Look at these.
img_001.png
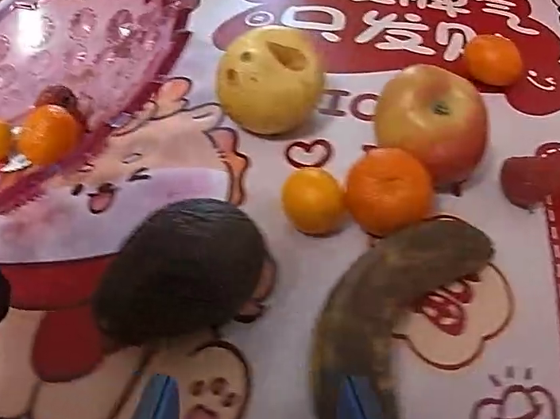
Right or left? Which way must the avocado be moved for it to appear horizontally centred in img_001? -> right
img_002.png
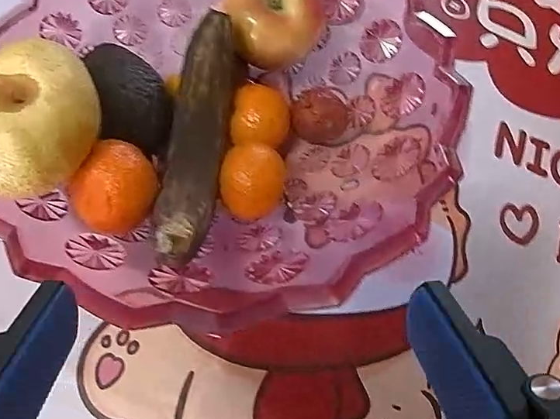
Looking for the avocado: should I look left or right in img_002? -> left
